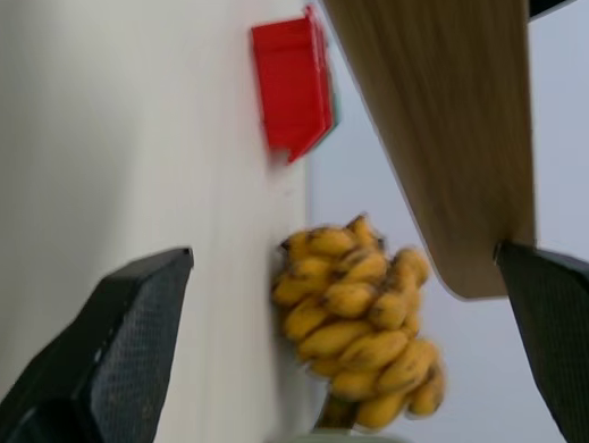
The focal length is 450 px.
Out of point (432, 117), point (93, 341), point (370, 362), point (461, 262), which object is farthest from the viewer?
point (370, 362)

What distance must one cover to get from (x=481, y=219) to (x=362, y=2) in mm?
58

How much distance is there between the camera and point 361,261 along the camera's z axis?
1.400ft

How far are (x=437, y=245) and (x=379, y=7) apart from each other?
63mm

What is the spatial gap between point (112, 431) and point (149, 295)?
2.2 centimetres

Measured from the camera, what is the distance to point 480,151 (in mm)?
89

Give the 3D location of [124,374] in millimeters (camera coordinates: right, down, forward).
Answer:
(-25, 22, 66)

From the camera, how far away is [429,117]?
85mm

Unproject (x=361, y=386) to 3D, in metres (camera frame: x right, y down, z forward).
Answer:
(0.062, 0.153, 0.413)

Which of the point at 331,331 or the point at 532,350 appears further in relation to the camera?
the point at 331,331

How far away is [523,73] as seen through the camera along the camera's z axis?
2.98 inches

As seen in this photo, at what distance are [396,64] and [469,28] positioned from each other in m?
0.01

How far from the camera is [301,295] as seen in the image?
0.43 metres

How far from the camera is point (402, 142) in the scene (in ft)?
0.30

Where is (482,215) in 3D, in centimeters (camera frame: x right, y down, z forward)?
(4.3, -0.1, 10.1)

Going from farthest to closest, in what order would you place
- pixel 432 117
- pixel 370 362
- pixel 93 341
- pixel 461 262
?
pixel 370 362 > pixel 461 262 > pixel 432 117 > pixel 93 341

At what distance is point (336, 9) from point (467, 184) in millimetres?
47

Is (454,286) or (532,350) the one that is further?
(454,286)

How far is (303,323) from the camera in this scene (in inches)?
16.69

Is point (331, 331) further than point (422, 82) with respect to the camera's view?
Yes

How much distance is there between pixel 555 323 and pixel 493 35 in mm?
51

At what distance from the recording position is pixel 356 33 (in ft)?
0.24

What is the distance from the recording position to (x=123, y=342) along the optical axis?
66 millimetres
